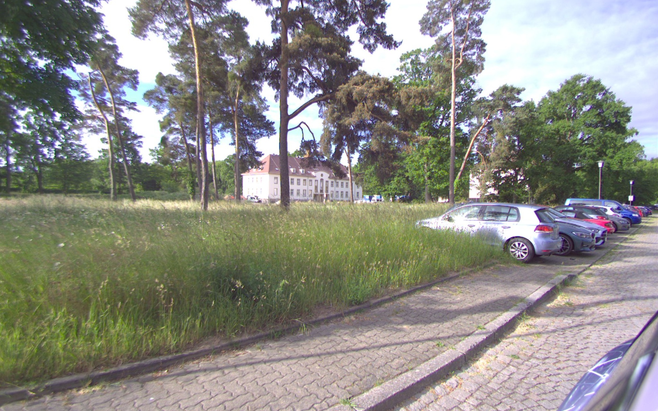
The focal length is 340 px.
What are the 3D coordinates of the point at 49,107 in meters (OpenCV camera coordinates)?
(-11.43, -3.87, 13.79)

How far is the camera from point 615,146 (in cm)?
6379

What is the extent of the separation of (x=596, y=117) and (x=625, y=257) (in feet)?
230

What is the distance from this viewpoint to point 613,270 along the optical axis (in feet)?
26.5

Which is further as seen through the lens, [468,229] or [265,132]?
[265,132]

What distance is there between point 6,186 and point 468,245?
96.7 m

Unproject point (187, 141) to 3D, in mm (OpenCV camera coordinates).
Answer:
(-22799, -9983, 54721)

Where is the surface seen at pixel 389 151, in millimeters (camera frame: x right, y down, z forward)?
(2451, -2119, 13869)

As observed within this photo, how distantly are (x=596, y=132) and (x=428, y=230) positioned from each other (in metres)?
74.2

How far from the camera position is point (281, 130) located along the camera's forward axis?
15.5 m

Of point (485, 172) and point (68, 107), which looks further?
point (485, 172)

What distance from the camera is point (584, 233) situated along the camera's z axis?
33.2ft

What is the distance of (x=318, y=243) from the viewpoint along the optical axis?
18.8ft

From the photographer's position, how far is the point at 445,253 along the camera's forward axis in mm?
6938

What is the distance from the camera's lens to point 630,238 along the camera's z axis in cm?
1589

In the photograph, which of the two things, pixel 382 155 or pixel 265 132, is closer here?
pixel 382 155

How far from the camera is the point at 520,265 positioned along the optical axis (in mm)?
7589

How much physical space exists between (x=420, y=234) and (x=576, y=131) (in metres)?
75.8

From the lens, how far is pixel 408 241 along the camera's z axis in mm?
6592

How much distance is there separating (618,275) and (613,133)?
244 feet

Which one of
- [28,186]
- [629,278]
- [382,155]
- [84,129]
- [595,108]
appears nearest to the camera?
[629,278]

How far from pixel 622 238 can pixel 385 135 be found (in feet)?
41.1

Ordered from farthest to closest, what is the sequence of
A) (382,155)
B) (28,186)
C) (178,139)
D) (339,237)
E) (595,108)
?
(28,186)
(595,108)
(178,139)
(382,155)
(339,237)
